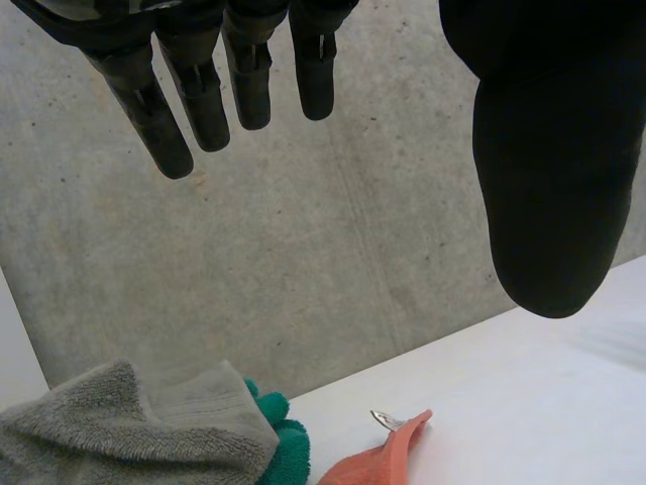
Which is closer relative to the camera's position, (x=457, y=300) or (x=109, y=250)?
(x=109, y=250)

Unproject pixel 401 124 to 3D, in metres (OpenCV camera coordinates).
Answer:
(0.141, -0.221, 0.722)

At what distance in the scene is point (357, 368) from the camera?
2.364 feet

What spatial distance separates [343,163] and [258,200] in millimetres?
164

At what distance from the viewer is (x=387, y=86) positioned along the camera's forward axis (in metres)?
0.714

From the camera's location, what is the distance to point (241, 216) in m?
0.673

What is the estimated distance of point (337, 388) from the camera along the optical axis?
680 millimetres

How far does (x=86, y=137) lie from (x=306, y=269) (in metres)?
0.412

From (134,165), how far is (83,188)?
0.284ft

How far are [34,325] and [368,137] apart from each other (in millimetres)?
631

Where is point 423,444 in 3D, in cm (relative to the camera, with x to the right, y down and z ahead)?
(11.5, 22.9, 45.5)

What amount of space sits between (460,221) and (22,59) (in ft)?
2.536

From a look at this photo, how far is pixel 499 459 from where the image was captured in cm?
39.5

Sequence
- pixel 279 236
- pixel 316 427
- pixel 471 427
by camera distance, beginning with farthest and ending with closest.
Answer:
pixel 279 236 > pixel 316 427 > pixel 471 427

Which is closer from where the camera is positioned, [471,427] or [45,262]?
[471,427]

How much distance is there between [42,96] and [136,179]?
0.602 ft

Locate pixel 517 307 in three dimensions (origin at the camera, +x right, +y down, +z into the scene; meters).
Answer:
(0.379, 0.121, 0.774)

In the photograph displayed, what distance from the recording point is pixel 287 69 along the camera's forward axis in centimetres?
67.9

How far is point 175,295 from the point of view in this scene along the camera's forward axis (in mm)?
657

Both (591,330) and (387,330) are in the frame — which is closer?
(591,330)

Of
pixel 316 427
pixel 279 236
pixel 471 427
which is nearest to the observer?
pixel 471 427

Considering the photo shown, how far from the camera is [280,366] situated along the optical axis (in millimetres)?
694

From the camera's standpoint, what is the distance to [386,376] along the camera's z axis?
2.169 feet
